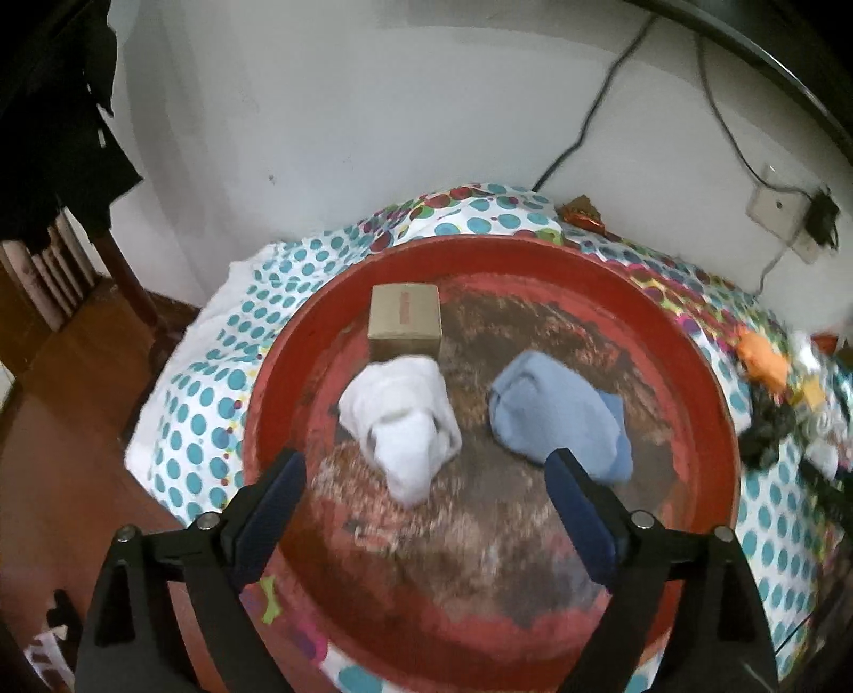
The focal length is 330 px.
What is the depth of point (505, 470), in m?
0.183
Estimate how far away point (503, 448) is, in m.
0.192
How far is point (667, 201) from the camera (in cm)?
29.2
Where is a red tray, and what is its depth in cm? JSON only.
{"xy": [469, 590], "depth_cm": 14.1}
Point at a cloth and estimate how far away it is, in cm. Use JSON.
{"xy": [395, 408], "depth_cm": 15.2}
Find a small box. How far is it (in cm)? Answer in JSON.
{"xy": [404, 323], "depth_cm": 19.3}
